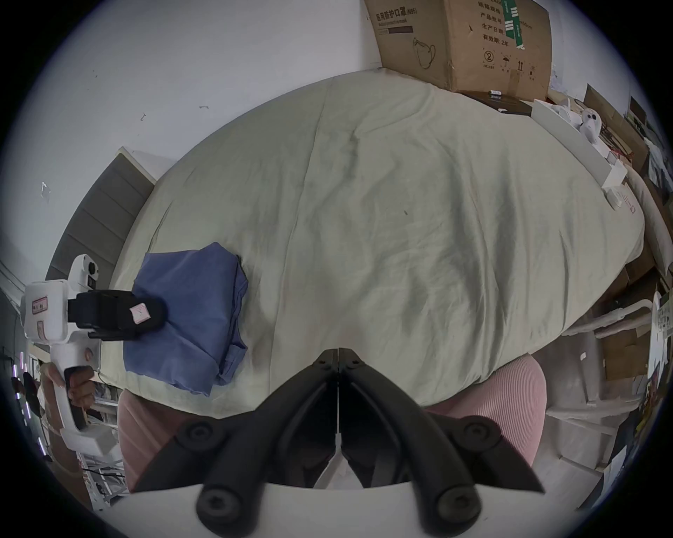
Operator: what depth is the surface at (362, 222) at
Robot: Roughly 22cm.
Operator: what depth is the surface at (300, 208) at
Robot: Roughly 26cm.
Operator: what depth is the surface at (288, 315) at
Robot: Roughly 19cm.
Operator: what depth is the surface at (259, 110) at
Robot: Roughly 64cm.
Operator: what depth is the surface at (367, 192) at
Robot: Roughly 24cm.
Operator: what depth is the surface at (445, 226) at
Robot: Roughly 19cm.
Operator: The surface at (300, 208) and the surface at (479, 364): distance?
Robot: Approximately 27cm.
